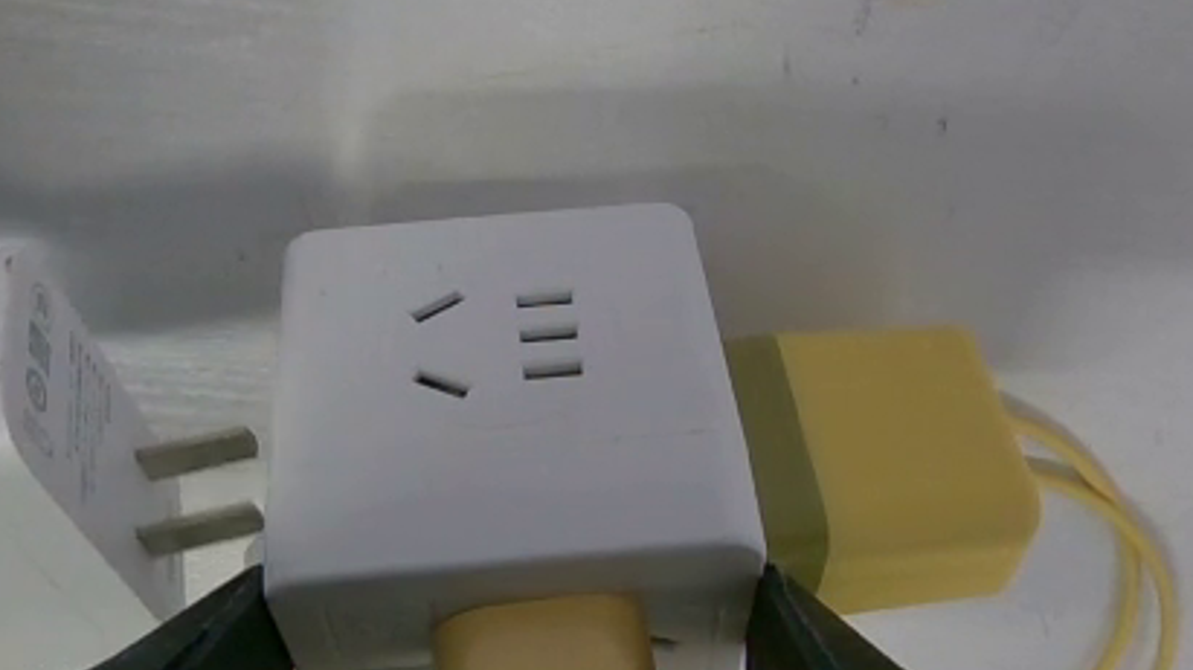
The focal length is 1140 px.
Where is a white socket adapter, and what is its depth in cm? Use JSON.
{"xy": [512, 422], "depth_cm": 14.0}
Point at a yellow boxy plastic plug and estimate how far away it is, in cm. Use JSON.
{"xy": [892, 480], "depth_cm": 16.4}
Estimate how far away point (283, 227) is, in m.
0.195
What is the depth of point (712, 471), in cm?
13.5
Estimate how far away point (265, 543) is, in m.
0.133
